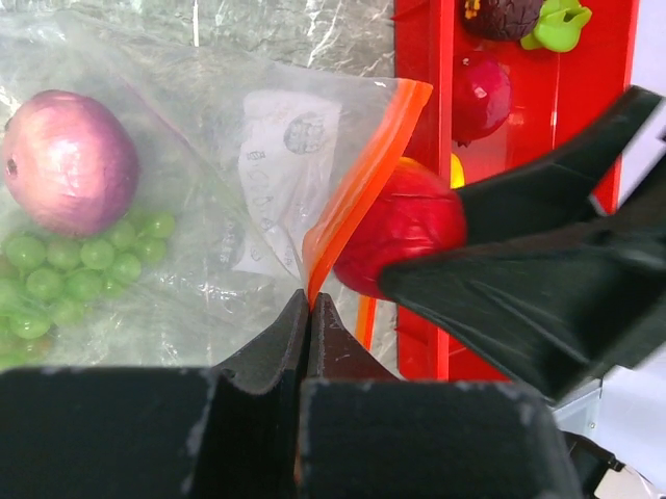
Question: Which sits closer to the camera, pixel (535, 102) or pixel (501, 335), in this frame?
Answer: Pixel (501, 335).

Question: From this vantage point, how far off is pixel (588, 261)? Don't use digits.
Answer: Five inches.

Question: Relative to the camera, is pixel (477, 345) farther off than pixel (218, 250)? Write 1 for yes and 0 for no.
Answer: 0

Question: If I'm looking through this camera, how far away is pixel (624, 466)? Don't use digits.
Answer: Sixteen inches.

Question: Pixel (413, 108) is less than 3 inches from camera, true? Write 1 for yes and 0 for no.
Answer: 0

